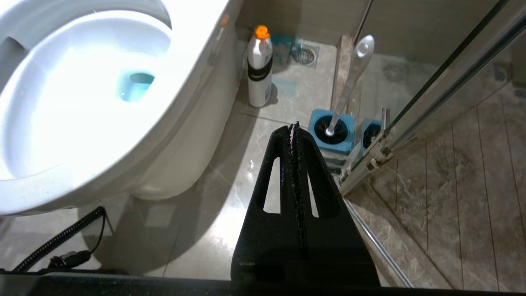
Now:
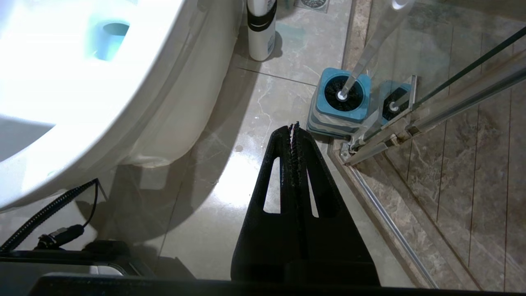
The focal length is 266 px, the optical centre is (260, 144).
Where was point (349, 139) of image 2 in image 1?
[339, 172]
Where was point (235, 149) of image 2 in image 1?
[235, 184]
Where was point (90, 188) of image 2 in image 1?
[98, 220]
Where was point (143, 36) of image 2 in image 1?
[170, 76]
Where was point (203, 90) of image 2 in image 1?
[208, 130]
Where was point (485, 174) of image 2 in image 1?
[467, 204]
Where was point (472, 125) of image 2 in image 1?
[449, 160]
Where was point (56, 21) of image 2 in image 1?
[93, 71]
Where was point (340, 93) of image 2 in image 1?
[328, 129]
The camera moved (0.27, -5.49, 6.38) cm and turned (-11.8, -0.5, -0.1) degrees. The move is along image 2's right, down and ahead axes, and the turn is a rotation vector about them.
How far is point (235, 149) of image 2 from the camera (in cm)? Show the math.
Match in image 1: (235, 184)
Lens distortion: small
Corrected for the turn = (235, 184) rotated by (11.8, 0.5, 0.1) degrees = (238, 129)
Parallax in y = 129 - 149 = -20 px
Pixels from centre = 129 - 144 = -15 px
Depth = (focal length * move down - pixels from centre * move ahead) / parallax = (266 * (-5.49) - (-15) * 6.38) / (-20) = (-1460.34 - (-95.7)) / (-20) = -1364.64 / (-20) = 68.2 cm
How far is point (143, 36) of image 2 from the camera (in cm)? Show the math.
Match in image 1: (170, 76)
Lens distortion: small
Corrected for the turn = (170, 76) rotated by (11.8, 0.5, 0.1) degrees = (166, 14)
Parallax in x = 166 - 143 = 23 px
Pixels from centre = 166 - 260 = -94 px
Depth = (focal length * move right - pixels from centre * move ahead) / parallax = (266 * 0.27 - (-94) * 6.38) / 23 = (71.82 - (-599.72)) / 23 = 671.54 / 23 = 29.2 cm
